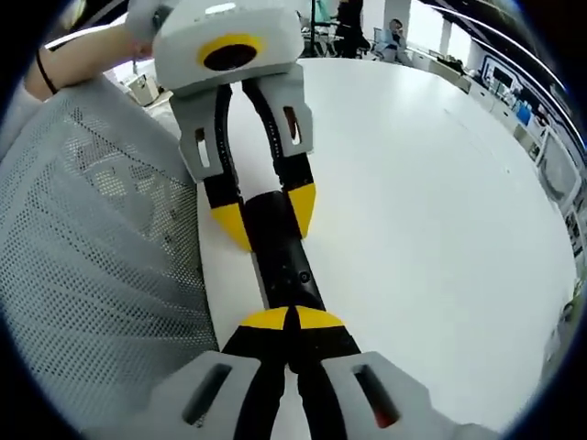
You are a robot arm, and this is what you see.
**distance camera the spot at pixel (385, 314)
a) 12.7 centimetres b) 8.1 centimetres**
a) 12.7 centimetres

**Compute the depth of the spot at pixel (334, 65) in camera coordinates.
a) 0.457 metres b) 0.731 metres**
a) 0.457 metres

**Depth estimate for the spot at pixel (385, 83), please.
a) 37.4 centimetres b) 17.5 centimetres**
a) 37.4 centimetres

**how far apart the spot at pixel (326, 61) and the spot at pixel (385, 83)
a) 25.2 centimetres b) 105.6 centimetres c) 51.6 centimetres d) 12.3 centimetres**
a) 25.2 centimetres

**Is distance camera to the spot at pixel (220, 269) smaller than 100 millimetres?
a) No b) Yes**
a) No

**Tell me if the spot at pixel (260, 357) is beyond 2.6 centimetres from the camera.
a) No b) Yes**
b) Yes

